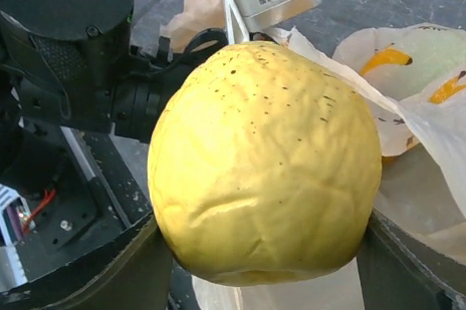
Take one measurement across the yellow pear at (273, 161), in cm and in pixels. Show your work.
Real span ≈ 6.4 cm
Endpoints: (148, 175), (379, 150)
Span in the image = √((379 − 148)² + (175 − 150)²) = 232 px
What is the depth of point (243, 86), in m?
0.110
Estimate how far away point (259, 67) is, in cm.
11.4
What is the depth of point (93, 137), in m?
0.501
